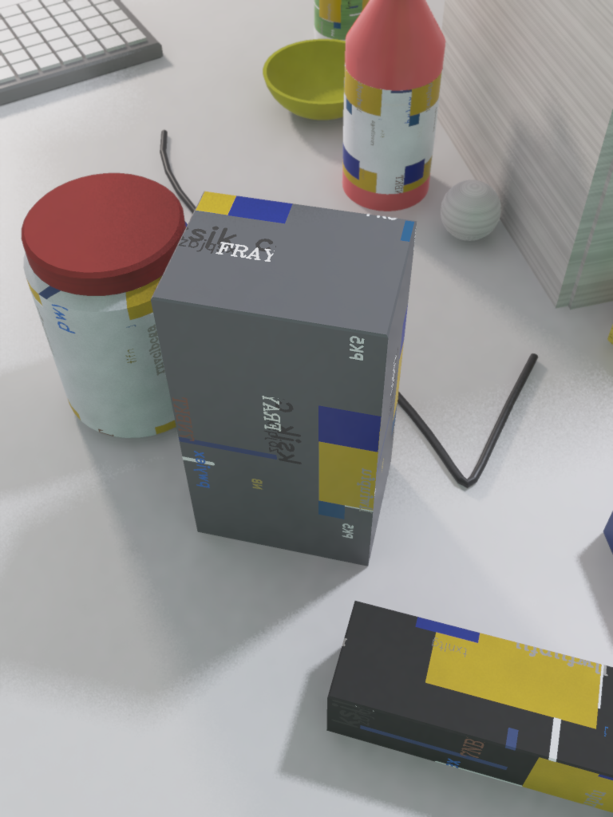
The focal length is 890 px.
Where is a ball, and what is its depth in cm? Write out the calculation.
Location: (470, 210)
Endpoints: (470, 179), (470, 240)
Apparent span = 240 − 179 = 61 px
Physical span ≈ 3.9 cm
Distance = focal length × physical span / apparent span = 890 × 3.9 / 61 = 56.9 cm
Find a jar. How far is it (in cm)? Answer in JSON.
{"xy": [104, 295], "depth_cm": 41.9}
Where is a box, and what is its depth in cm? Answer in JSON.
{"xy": [286, 369], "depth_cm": 34.9}
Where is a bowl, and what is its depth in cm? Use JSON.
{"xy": [309, 78], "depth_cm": 72.6}
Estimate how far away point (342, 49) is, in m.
0.720
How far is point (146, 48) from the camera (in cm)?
74.7
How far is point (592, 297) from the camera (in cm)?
56.3
